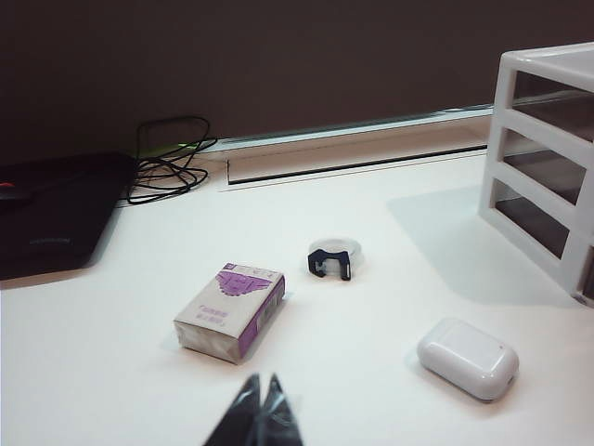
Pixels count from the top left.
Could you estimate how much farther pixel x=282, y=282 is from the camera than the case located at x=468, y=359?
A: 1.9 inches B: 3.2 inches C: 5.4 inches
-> B: 3.2 inches
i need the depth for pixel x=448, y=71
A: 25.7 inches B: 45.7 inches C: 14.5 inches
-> A: 25.7 inches
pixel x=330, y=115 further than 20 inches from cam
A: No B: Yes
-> B: Yes
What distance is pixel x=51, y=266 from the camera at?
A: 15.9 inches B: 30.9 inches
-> A: 15.9 inches
